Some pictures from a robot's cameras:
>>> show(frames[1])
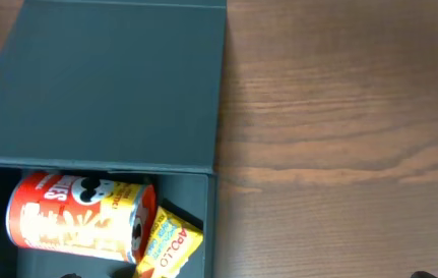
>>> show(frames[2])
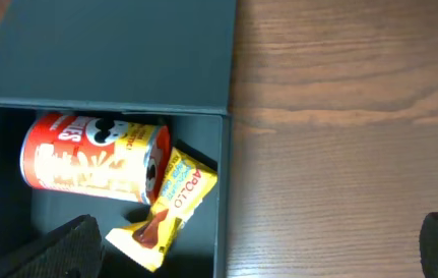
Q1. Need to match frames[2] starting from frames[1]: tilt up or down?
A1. Down.

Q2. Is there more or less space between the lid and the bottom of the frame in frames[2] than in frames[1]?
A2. More.

